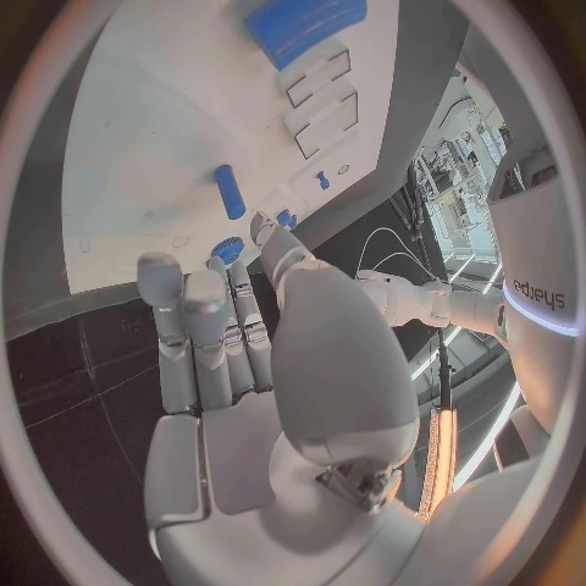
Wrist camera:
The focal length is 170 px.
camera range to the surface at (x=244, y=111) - 96 mm
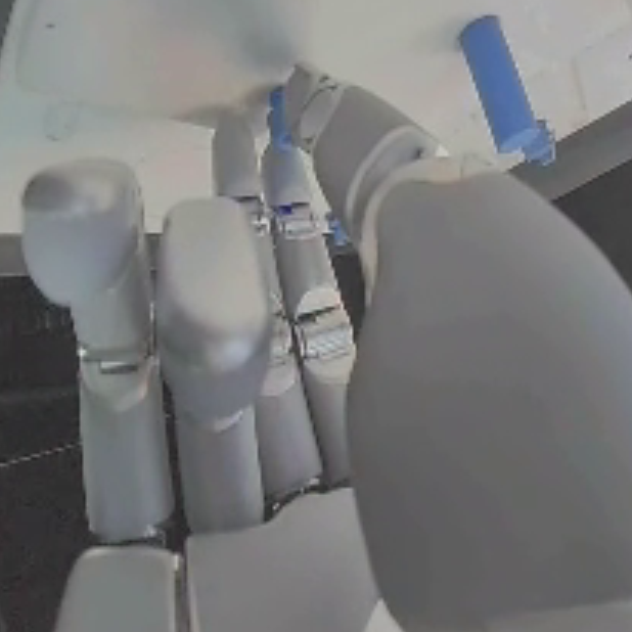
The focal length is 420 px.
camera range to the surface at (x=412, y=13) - 126 mm
